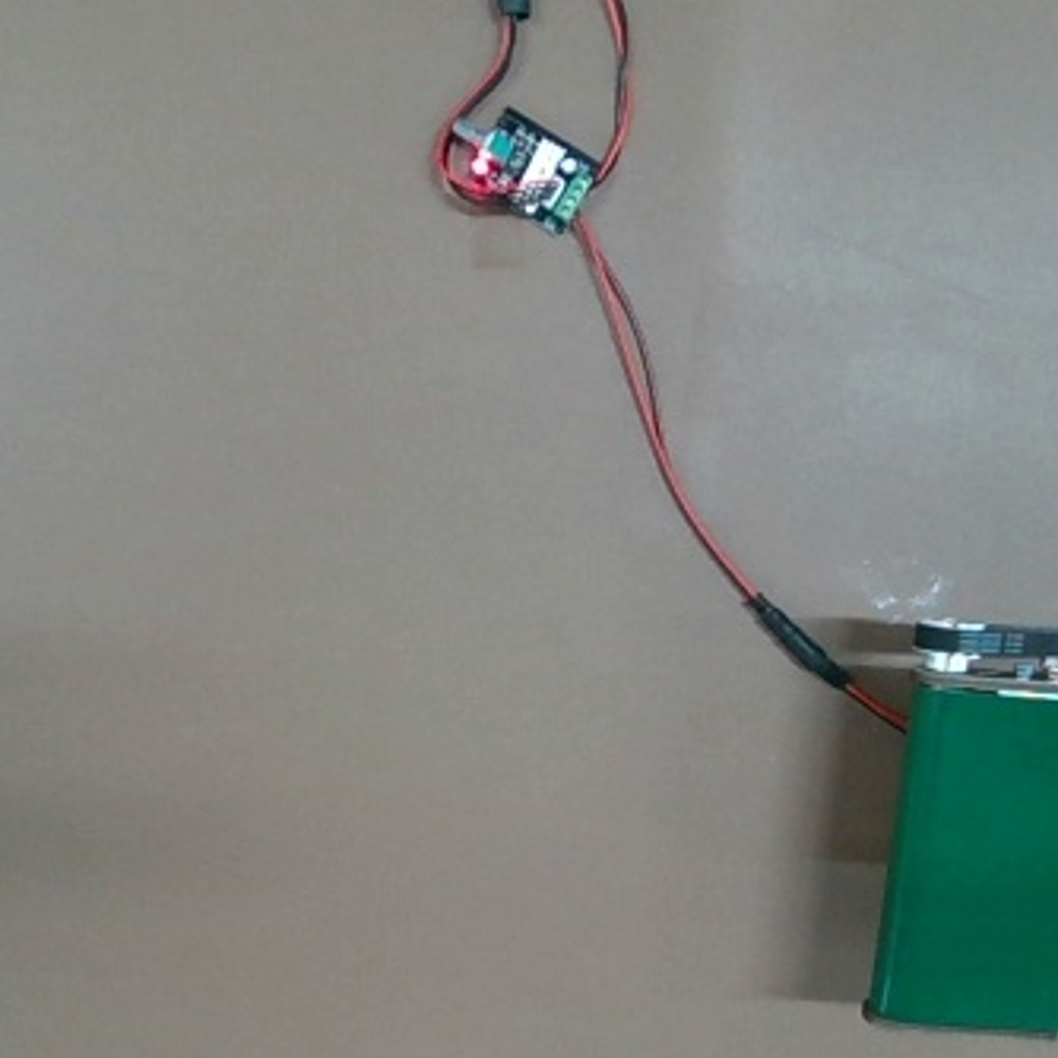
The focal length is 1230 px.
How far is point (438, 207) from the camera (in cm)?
54.2
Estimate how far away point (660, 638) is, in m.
0.574
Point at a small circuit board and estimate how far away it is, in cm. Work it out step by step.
Position in the image: (521, 163)
Edge pixels: (458, 129), (582, 200)
Apparent size = sqrt((582 - 458)^2 + (200 - 129)^2) = 143 px
True size: about 6.2 cm
Distance from the camera = focal length * true size / apparent size = 1230 * 6.2 / 143 = 53.3 cm
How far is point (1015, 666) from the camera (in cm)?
52.0
